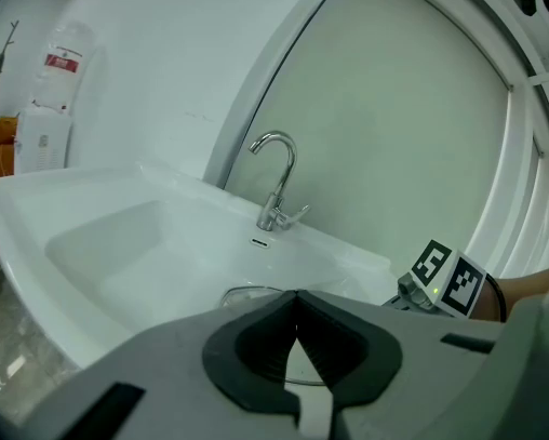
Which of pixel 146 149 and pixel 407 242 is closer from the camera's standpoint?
pixel 146 149

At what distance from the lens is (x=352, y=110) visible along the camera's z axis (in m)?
0.547

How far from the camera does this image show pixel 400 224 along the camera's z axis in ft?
2.084

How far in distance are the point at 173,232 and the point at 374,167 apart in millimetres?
769

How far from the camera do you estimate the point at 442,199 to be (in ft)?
1.899

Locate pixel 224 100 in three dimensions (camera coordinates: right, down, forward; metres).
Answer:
(-0.170, -0.383, 0.446)

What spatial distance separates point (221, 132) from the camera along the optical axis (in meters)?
0.483

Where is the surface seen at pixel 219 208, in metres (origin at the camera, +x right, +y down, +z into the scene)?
(-0.167, -0.036, 0.492)

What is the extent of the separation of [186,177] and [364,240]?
759 millimetres

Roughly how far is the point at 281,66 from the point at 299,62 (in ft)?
0.270

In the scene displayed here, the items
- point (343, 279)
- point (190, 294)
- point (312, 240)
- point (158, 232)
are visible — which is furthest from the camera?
point (312, 240)

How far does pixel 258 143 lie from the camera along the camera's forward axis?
332 millimetres

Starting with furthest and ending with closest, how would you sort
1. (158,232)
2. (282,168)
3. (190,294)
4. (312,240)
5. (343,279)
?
(282,168), (312,240), (343,279), (158,232), (190,294)

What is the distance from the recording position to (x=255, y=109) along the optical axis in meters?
0.586

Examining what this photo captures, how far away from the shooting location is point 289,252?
45.8cm

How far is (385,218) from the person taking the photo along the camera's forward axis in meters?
0.638

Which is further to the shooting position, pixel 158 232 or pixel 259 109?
pixel 259 109

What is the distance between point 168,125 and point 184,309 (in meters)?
0.581

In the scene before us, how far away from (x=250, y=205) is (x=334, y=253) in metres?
0.328

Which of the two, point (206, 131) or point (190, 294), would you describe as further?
point (206, 131)

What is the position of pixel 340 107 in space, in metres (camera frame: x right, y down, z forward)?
(0.265, -0.463, 0.549)

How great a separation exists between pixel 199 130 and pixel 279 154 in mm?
305

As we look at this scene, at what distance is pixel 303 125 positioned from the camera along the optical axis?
1.920ft
